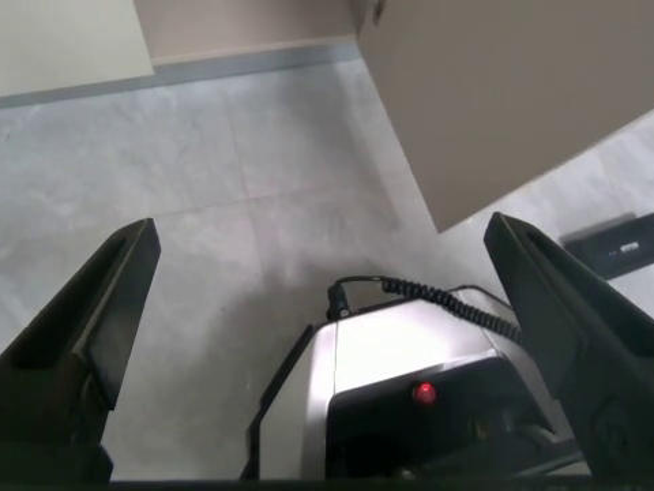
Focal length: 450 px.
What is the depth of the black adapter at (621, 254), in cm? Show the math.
Actual size ≈ 9.4 cm
Edges: (612, 227), (628, 272)
Size in pixels = √((628 − 612)² + (272 − 227)²) = 48 px
Depth = focal length × actual size / size in pixels = 450 × 9.4 / 48 = 88.1 cm
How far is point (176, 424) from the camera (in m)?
0.743
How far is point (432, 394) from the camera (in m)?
0.556
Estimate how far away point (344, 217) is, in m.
0.876
